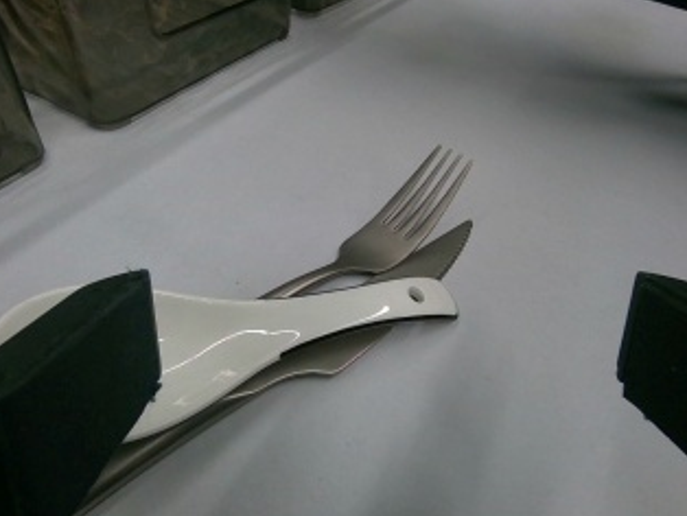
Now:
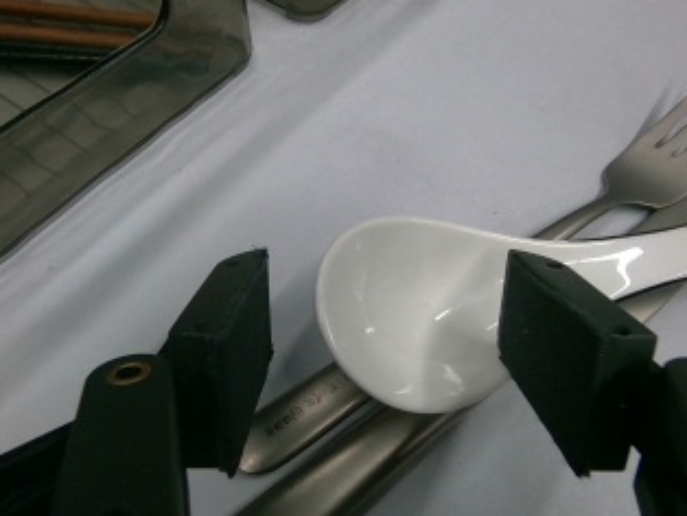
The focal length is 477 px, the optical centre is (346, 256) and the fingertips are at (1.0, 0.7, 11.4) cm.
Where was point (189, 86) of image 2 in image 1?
out of view
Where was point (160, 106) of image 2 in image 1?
out of view
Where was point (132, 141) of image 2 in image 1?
out of view
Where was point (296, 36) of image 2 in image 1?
[94, 140]
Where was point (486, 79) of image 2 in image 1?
[257, 174]
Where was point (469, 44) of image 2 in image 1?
[248, 147]
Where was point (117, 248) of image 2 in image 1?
out of view
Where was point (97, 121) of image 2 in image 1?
out of view
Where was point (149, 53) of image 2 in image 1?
out of view
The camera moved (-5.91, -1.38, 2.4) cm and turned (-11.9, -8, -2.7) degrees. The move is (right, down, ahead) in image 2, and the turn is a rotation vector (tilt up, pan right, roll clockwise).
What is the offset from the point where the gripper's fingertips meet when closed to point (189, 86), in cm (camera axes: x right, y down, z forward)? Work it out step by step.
Same point in image 1: out of view, so can't triangulate
Depth ≈ 15.2 cm
Right of the camera = (x - centre x) × depth / focal length = (189 - 346) × 15.2 / 477 = -5.0 cm
Down from the camera = (y - centre y) × depth / focal length = (86 - 256) × 15.2 / 477 = -5.4 cm
From the fingertips = (right, down, depth) - fingertips = (-5.0, -5.4, 15.2) - (1.0, 0.7, 11.4) = (-6.0, -6.1, 3.8) cm
Is that point where the fingertips would close? no
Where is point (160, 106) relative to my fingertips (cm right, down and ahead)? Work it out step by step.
Same point in image 1: out of view, so can't triangulate
Depth ≈ 14.6 cm
Right of the camera = (x - centre x) × depth / focal length = (160 - 346) × 14.6 / 477 = -5.7 cm
Down from the camera = (y - centre y) × depth / focal length = (106 - 256) × 14.6 / 477 = -4.6 cm
From the fingertips = (right, down, depth) - fingertips = (-5.7, -4.6, 14.6) - (1.0, 0.7, 11.4) = (-6.7, -5.3, 3.2) cm
Is that point where the fingertips would close? no
